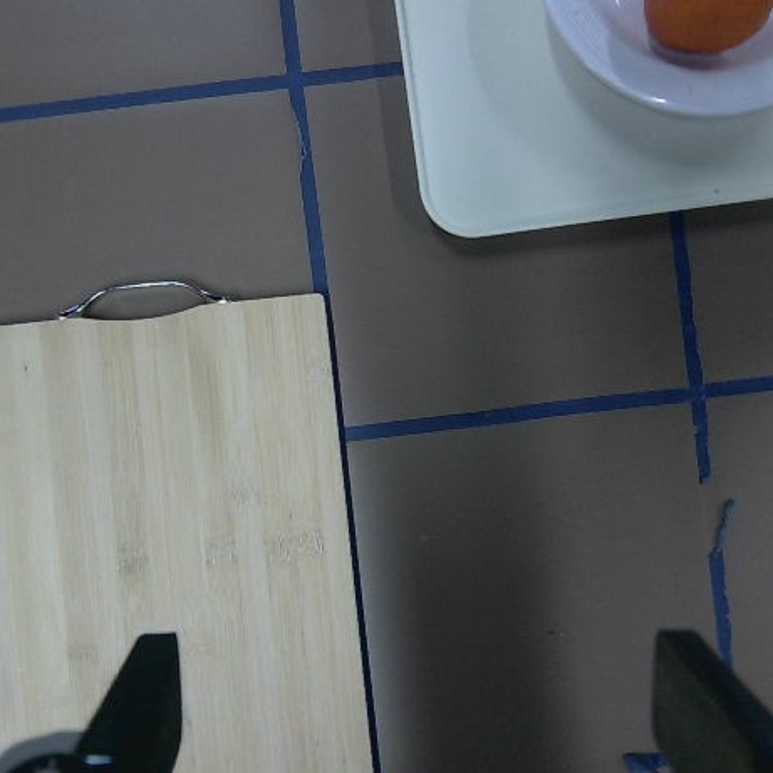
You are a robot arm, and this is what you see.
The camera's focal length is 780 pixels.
Getting the TCP in line with the orange at (698, 9) takes 188 mm to the right and 235 mm up.
Ignoring sideways offset, the orange at (698, 9) is ahead of the fingertips along the gripper's pointing direction by 321 mm.
